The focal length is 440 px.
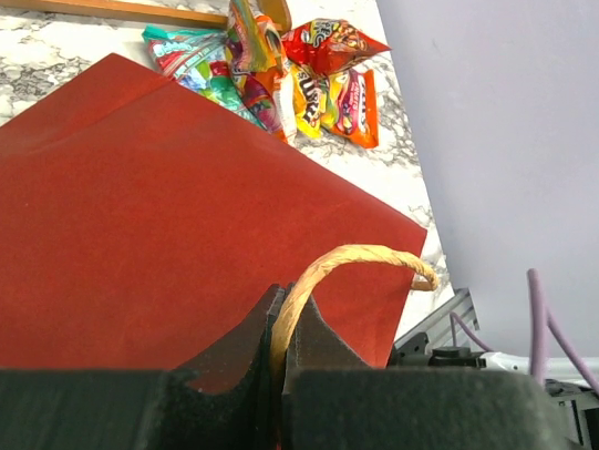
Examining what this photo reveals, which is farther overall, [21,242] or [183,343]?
[21,242]

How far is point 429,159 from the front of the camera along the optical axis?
2.893 feet

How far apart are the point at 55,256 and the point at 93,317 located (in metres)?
0.037

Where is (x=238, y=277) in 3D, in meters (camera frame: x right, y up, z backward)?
(-0.026, -0.023, -0.187)

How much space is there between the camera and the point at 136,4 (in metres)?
0.431

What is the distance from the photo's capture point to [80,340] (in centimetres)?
16.5

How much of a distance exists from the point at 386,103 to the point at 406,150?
94mm

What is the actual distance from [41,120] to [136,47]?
22.0 centimetres

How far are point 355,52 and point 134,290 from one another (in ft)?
1.524

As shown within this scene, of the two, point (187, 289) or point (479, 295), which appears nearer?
point (187, 289)

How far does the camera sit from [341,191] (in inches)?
9.23

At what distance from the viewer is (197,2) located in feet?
1.711

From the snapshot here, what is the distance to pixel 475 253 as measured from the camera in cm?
85.5

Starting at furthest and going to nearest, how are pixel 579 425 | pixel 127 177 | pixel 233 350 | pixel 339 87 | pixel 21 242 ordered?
1. pixel 339 87
2. pixel 579 425
3. pixel 127 177
4. pixel 21 242
5. pixel 233 350

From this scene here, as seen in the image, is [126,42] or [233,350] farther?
[126,42]

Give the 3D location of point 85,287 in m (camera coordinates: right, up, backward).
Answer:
(-0.088, -0.026, -0.179)

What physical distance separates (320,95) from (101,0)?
0.299 m

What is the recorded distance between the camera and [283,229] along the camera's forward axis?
0.681 ft

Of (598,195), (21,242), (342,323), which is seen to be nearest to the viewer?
(342,323)

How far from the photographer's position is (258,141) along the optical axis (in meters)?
0.263

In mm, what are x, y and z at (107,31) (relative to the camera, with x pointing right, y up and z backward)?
(-188, 189, -432)

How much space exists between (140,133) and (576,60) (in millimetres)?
726

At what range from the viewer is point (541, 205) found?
762mm
